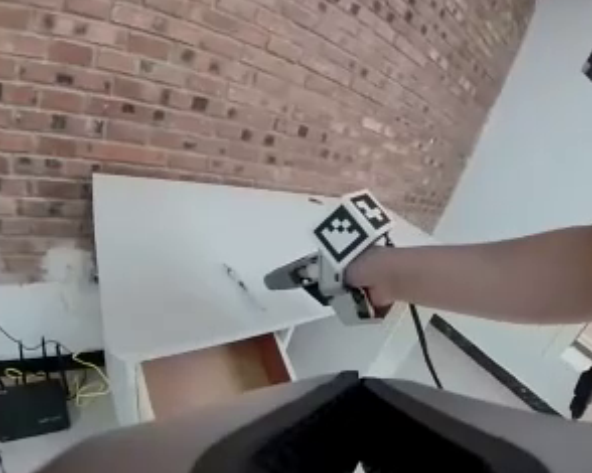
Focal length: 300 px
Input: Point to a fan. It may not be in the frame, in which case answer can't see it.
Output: can't see it
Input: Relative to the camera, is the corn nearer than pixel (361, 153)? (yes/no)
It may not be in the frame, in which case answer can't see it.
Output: can't see it
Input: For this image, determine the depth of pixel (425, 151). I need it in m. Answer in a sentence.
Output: The distance from the camera to pixel (425, 151) is 1.48 m.
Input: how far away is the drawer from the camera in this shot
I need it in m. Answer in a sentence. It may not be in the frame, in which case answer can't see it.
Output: The camera is separated from the drawer by 0.63 m.
